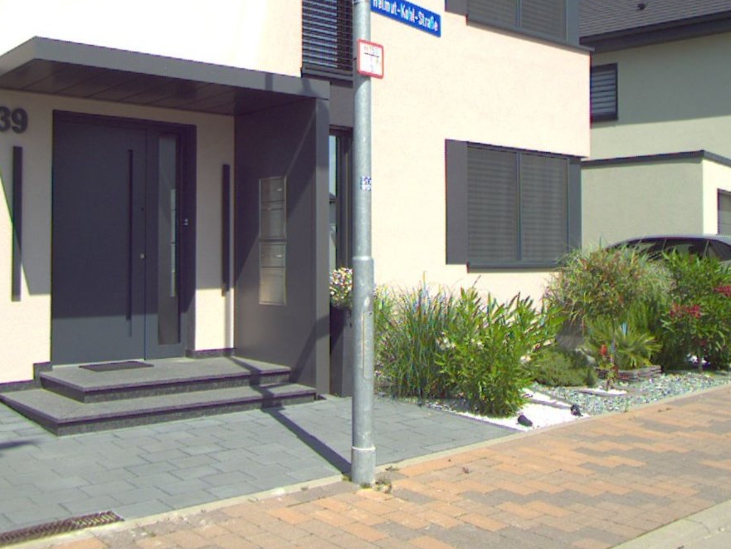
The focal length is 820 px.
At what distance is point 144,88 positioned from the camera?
290 inches

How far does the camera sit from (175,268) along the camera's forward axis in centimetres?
786

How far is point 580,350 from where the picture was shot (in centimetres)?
948

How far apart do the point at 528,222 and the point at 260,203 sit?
15.4 ft

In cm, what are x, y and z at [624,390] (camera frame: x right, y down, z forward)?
(236, 103, 816)

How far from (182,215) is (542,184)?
5.88 m

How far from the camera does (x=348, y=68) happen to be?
488 cm

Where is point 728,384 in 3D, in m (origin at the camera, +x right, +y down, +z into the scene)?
(3.48, 1.01, 8.70)

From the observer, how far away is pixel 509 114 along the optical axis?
442 inches

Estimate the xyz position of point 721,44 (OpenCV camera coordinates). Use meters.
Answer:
(7.49, -4.75, 18.64)

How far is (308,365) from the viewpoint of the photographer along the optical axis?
7.23 metres

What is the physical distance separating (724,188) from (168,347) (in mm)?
13718

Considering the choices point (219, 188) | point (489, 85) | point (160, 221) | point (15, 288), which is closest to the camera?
point (15, 288)

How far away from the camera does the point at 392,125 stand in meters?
9.66

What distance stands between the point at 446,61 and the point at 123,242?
4854mm

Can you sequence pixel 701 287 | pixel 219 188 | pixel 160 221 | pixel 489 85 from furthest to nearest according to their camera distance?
pixel 489 85
pixel 701 287
pixel 160 221
pixel 219 188

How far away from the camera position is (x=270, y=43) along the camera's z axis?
836 cm

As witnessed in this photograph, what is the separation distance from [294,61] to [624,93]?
42.9 feet

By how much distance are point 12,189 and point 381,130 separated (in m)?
4.44

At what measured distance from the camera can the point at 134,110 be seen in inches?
286

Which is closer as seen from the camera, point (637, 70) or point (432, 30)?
point (432, 30)

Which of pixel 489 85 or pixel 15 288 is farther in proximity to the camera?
pixel 489 85

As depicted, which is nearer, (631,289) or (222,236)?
(222,236)
